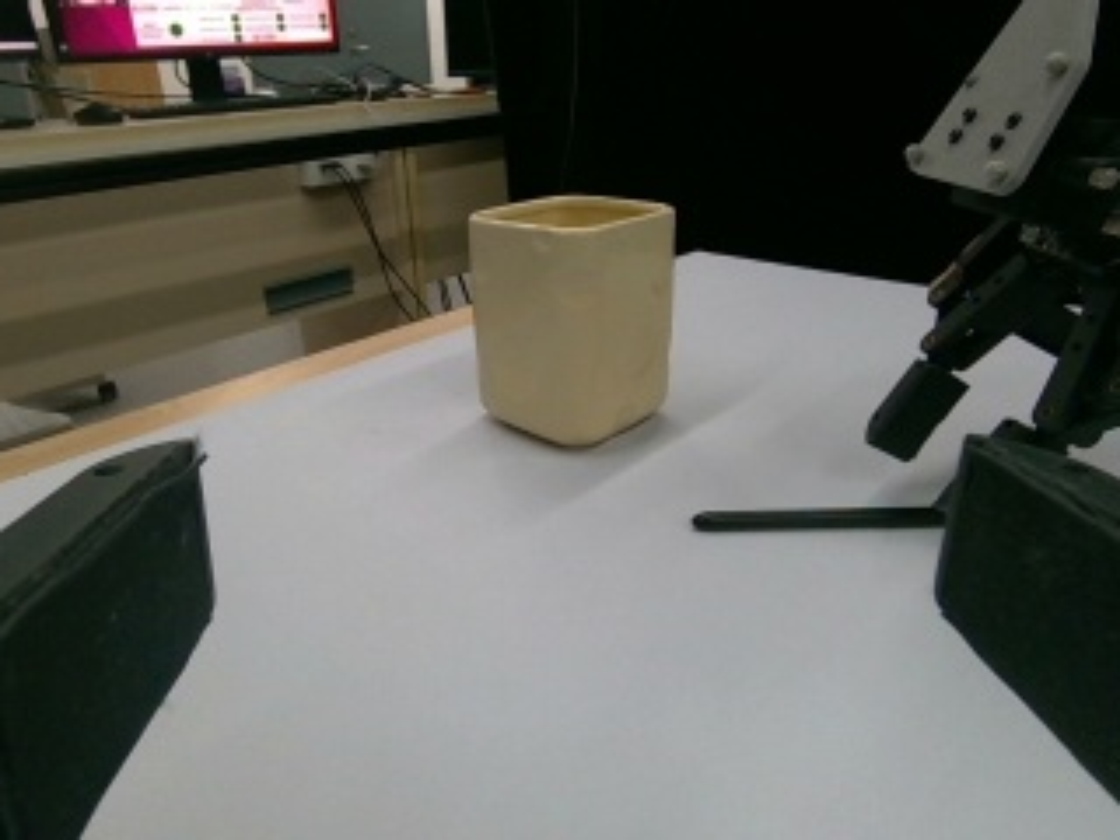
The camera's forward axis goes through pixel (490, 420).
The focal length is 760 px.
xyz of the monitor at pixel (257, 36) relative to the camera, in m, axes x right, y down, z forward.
-0.539, -0.880, 1.736

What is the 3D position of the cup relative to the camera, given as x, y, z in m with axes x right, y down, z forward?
0.033, -0.072, 0.330

